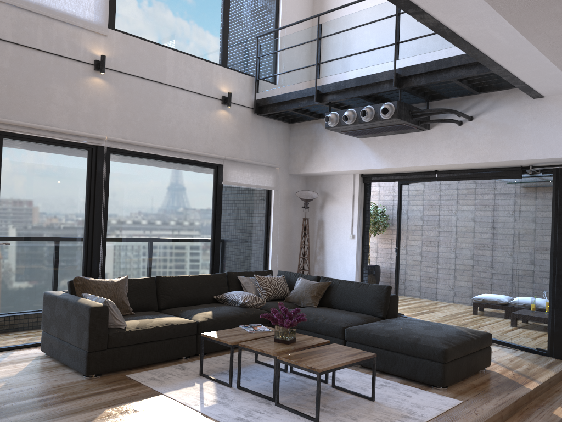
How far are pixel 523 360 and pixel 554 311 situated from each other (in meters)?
0.64

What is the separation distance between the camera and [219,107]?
6.27 m

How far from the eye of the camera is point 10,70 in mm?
4508

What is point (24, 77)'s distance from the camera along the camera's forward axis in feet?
15.1

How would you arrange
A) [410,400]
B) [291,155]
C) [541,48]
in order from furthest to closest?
[291,155] > [410,400] > [541,48]

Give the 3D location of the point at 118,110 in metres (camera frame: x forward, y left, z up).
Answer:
(5.28, 1.76, 1.17)

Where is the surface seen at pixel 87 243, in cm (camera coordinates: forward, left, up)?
(513, 204, -27)

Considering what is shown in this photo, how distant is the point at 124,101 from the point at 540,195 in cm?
471

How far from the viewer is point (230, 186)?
257 inches

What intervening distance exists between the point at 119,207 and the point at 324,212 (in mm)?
3057

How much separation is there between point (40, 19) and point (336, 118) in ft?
10.6

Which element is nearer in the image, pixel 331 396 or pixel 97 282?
pixel 331 396

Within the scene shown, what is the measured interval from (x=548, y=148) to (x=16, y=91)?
16.8 feet

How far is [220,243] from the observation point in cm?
644

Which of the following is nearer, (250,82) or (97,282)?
(97,282)

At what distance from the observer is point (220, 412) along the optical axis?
129 inches

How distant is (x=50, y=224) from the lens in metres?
4.87

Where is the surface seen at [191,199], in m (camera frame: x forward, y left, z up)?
(6.09, 1.12, 0.24)

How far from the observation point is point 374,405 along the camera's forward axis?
11.6 ft

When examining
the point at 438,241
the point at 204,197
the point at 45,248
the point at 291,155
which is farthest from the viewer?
the point at 291,155

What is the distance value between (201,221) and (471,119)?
11.2 ft

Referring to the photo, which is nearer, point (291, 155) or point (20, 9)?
point (20, 9)

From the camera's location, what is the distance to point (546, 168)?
16.7 ft
